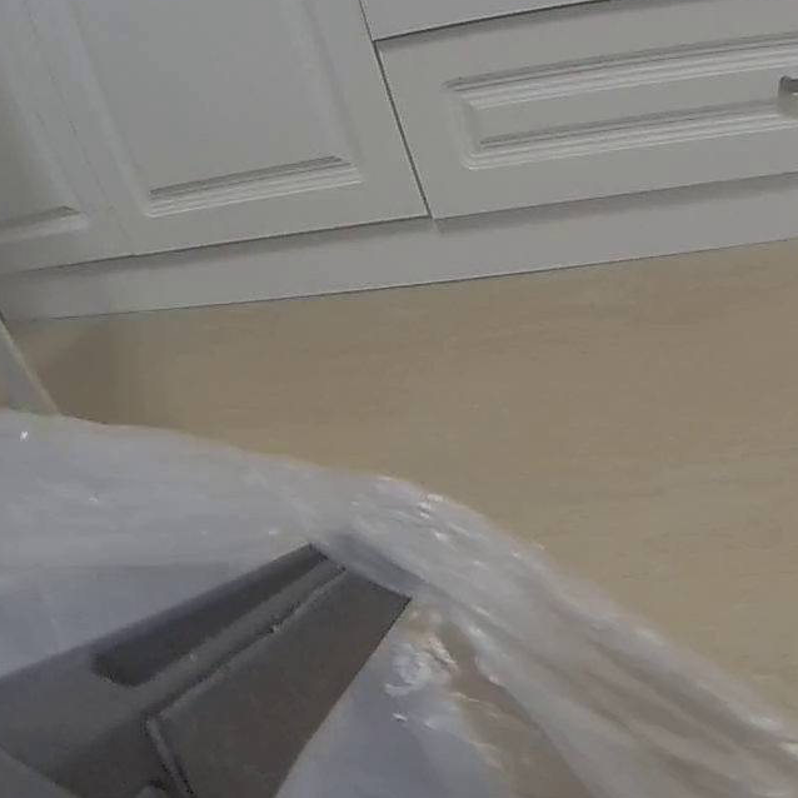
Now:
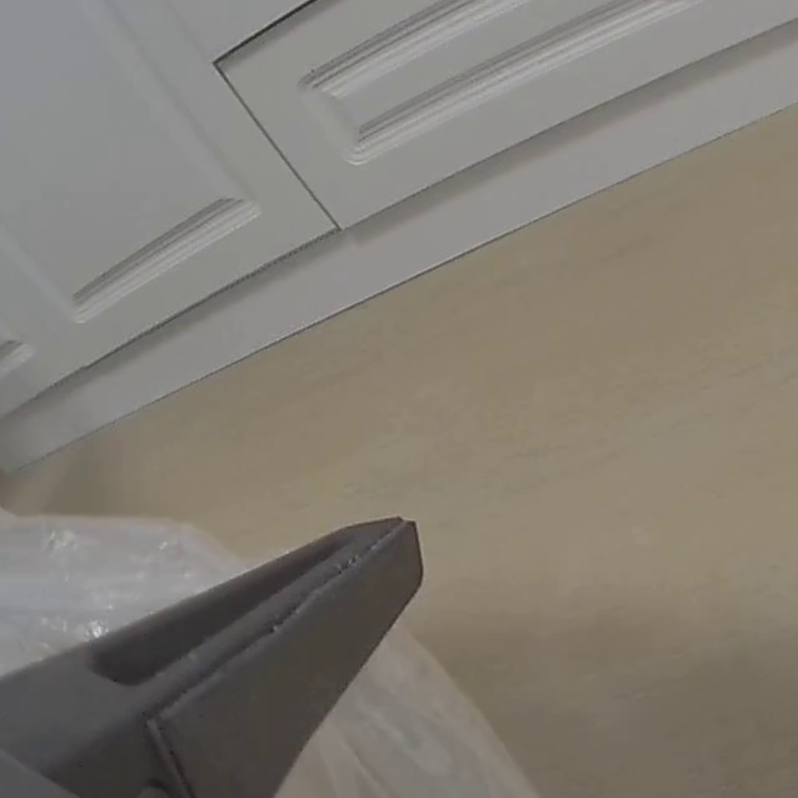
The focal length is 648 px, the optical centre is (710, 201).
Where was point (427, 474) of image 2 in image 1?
[461, 460]
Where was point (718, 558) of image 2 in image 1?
[721, 600]
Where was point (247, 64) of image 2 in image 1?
[403, 52]
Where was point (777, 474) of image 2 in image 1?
[784, 545]
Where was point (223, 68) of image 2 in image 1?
[380, 48]
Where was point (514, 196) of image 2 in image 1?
[593, 237]
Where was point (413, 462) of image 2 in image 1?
[454, 447]
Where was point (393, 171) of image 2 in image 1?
[497, 184]
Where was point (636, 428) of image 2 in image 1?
[669, 475]
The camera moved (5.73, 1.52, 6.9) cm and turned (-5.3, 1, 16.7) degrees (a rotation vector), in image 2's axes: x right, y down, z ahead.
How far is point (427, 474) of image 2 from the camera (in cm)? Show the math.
In image 1: (461, 460)
Lens distortion: too large to triangulate
Depth by eye ≈ 39.2 cm
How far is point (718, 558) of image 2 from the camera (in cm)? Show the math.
In image 1: (721, 600)
Lens distortion: too large to triangulate
Depth by eye ≈ 28.6 cm
